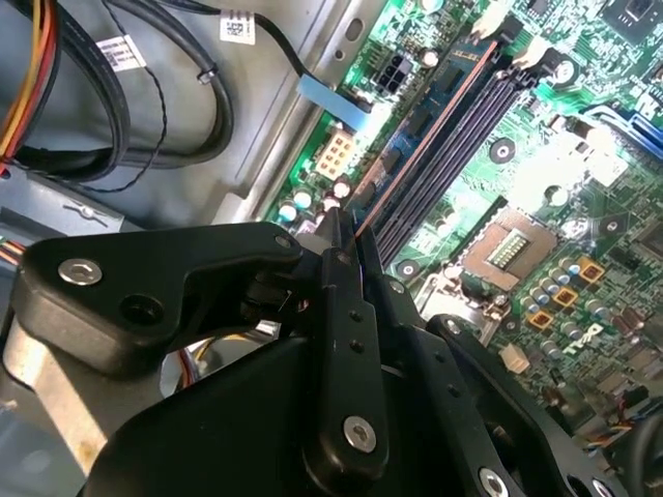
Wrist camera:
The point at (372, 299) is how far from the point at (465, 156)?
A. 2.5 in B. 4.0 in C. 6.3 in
B
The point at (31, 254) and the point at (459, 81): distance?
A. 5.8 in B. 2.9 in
A
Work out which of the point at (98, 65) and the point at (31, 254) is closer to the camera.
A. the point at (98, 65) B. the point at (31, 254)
B
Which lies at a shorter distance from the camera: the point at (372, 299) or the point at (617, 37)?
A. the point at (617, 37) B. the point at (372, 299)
B
